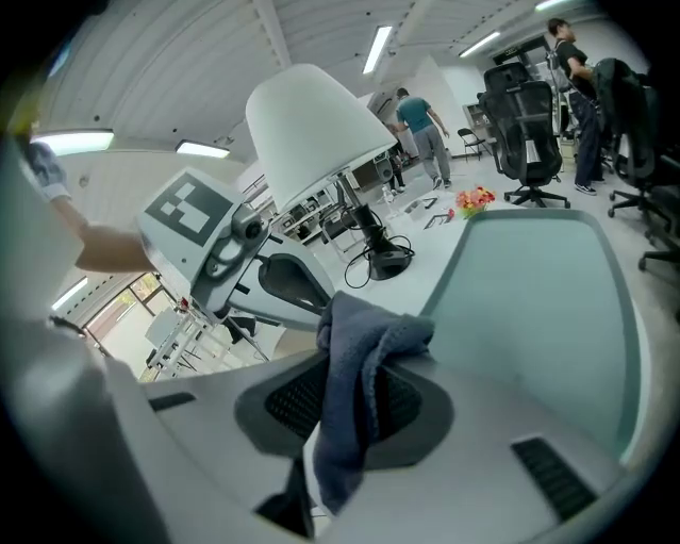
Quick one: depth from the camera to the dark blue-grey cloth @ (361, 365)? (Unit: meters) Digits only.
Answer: 0.080
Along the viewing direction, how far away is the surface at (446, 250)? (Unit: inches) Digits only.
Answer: 10.1
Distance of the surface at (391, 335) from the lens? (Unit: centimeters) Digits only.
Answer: 8.3
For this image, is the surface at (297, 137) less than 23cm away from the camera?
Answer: yes
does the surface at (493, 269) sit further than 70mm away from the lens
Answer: yes
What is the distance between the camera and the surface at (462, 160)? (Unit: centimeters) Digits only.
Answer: 294.5
